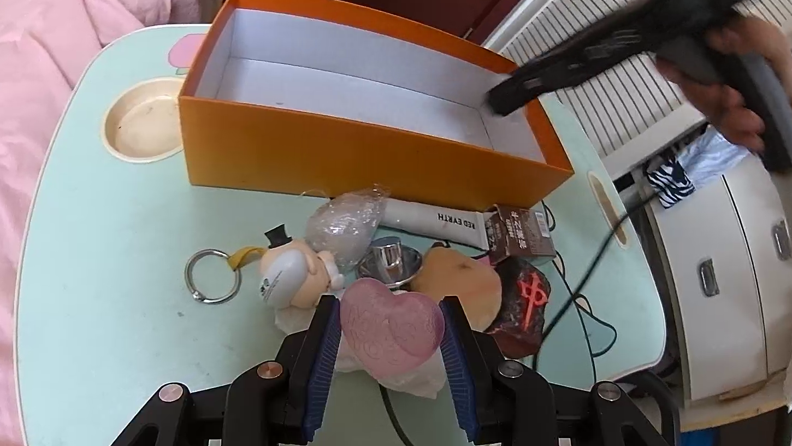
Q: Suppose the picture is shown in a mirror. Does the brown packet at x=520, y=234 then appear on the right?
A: no
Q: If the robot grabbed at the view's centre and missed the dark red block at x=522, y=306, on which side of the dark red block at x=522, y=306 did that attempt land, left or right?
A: left
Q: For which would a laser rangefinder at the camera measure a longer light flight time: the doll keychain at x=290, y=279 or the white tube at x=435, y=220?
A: the white tube
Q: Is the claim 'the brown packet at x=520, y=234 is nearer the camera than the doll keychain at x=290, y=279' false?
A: yes
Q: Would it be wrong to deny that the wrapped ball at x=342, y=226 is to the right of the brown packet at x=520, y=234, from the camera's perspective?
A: no
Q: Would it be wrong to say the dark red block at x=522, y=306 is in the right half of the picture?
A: no
